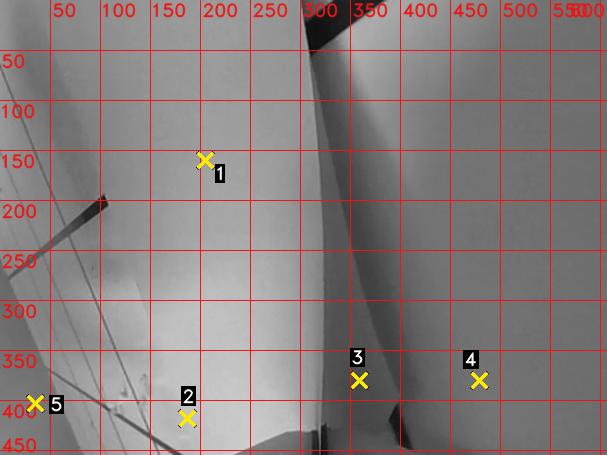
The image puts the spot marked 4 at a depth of 0.075m.
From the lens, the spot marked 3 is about 0.091m away.
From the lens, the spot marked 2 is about 0.172m away.
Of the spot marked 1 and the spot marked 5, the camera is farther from the spot marked 5.
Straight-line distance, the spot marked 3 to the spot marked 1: 0.050m.
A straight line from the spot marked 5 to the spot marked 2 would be 0.548m long.
